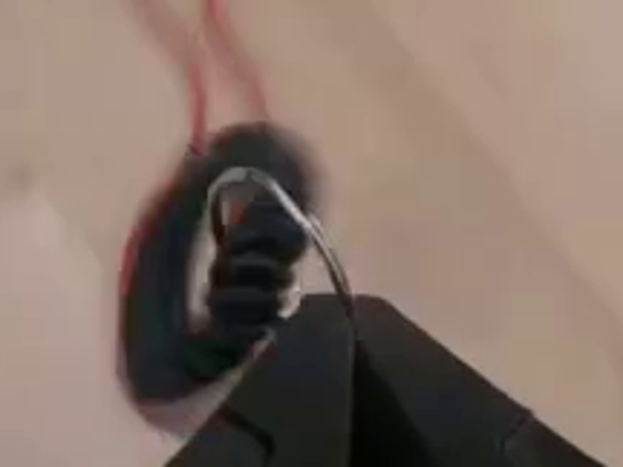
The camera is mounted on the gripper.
Query: What depth does the camera see the black coil at pixel (x=235, y=260) at? Answer in a sentence.
Result: The black coil at pixel (x=235, y=260) lies at roughly 0.131 m from the camera.
Query: The spot at (x=411, y=295) — depth? Answer in a sentence.
Result: From the look of it, the spot at (x=411, y=295) is 0.206 m from the camera.
Query: Tell me how far into the scene the spot at (x=607, y=309) sits, measured from the camera. Answer in a sentence.
Result: The spot at (x=607, y=309) sits 0.209 m from the camera.
Query: Length of the straight line joining the black coil at pixel (x=235, y=260) and the spot at (x=535, y=318)? Answer in a sentence.
Result: The distance separating the black coil at pixel (x=235, y=260) and the spot at (x=535, y=318) is roughly 0.097 m.
Query: What's the depth of the spot at (x=151, y=197) in this frame? Answer in a sentence.
Result: The spot at (x=151, y=197) lies at roughly 0.210 m from the camera.
Query: Depth reading at the spot at (x=318, y=208)? Answer in a sentence.
Result: The spot at (x=318, y=208) has a depth from the camera of 0.212 m.
Query: Please report the distance between the lens and the spot at (x=604, y=214). Answer in a sentence.
Result: The spot at (x=604, y=214) is at a depth of 0.217 m.
